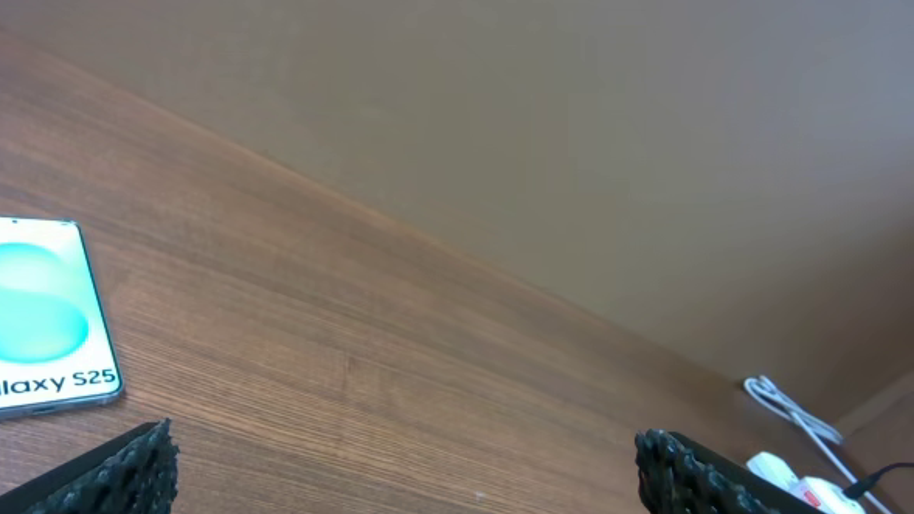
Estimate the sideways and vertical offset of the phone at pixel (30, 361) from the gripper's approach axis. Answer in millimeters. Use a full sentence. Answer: The alignment correction needed for the phone at pixel (30, 361) in the gripper's own frame is 194 mm left and 76 mm down.
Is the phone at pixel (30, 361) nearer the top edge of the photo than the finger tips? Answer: Yes.
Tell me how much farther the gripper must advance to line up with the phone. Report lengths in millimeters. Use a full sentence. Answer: The forward offset of the phone from the gripper's fingertips along the gripper's axis is 133 mm.
